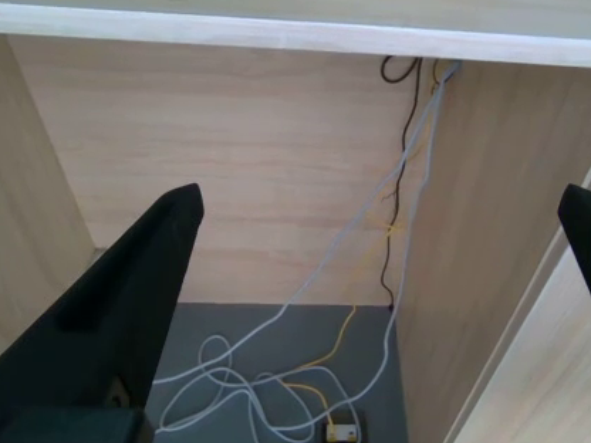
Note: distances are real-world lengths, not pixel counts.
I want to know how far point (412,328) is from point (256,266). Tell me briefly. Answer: Between point (412,328) and point (256,266), the distance is 16.6 inches.
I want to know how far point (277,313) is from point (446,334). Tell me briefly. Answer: Between point (277,313) and point (446,334), the distance is 22.9 inches.
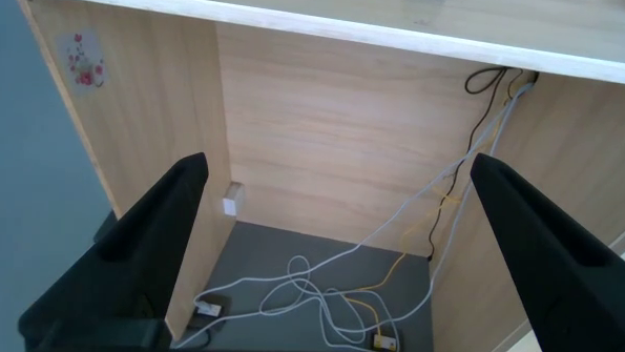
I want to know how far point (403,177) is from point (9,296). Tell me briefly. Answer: Between point (403,177) and point (9,296), the distance is 48.7 inches.
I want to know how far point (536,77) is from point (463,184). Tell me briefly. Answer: Between point (536,77) and point (463,184), the distance is 14.1 inches.
